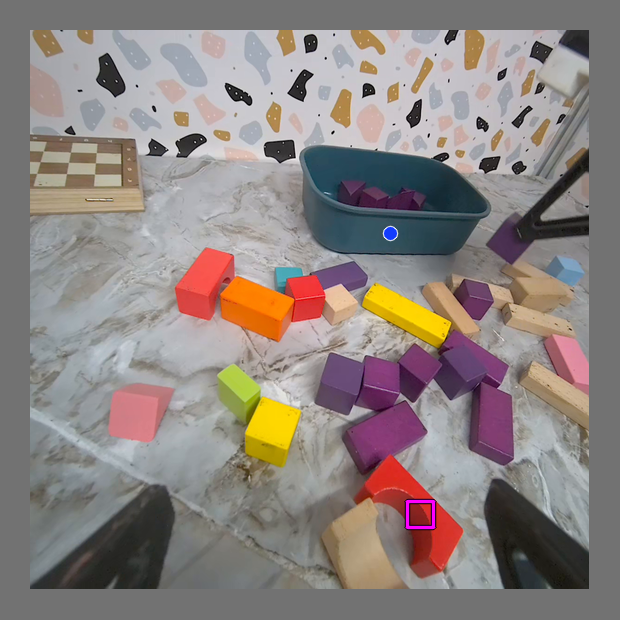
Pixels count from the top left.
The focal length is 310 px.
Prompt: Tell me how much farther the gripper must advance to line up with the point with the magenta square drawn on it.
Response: 57 millimetres

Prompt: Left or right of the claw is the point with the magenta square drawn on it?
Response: Right

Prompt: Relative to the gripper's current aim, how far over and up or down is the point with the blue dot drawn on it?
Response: Right: 73 millimetres, up: 3 millimetres

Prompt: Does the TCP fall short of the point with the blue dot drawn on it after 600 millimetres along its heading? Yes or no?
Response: No

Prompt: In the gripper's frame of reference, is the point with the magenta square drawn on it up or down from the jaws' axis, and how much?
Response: Down: 95 millimetres

